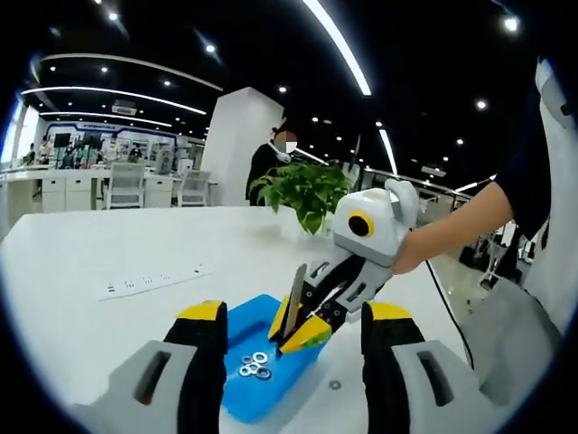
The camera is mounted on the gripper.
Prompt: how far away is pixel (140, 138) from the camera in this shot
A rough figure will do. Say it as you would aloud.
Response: three hundred eighty-six centimetres

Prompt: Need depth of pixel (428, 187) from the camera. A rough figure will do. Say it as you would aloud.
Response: four hundred fifty-three centimetres

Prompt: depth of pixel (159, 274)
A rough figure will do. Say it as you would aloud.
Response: thirty-one centimetres

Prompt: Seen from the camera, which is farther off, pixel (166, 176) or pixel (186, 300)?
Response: pixel (166, 176)

